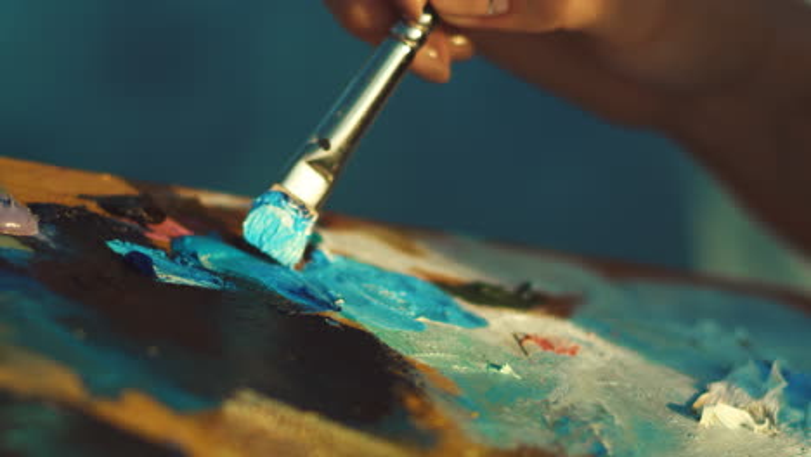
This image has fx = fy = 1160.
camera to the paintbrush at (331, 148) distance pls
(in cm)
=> 27.9 cm.
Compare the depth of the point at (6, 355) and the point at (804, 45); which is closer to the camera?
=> The point at (6, 355).
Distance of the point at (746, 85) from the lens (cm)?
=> 40.2 cm.
